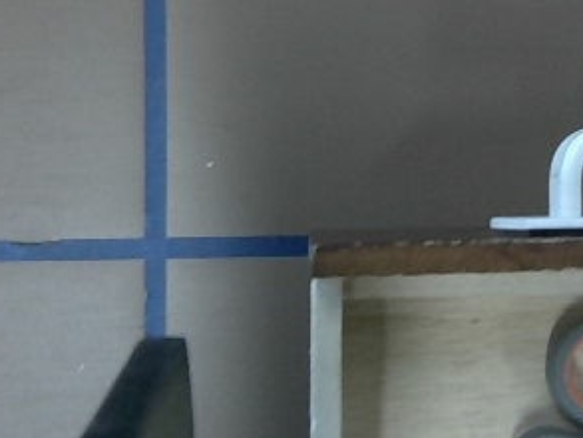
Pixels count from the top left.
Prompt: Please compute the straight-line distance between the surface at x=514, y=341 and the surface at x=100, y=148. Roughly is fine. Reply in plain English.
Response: Just about 8 inches.

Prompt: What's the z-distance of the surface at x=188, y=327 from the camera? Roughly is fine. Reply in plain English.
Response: The depth is 18 inches.

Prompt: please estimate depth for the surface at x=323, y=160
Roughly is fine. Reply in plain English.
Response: It's 17 inches away.

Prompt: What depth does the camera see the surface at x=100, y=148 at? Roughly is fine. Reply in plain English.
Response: Maybe 17 inches.

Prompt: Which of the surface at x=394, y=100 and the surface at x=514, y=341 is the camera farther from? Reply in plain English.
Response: I think the surface at x=394, y=100.

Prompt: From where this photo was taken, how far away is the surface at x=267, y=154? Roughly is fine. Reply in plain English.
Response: Somewhere near 17 inches.

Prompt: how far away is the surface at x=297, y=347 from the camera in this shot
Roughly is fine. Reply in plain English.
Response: 18 inches.

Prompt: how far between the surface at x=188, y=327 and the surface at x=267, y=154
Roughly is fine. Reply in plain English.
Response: Around 4 inches.

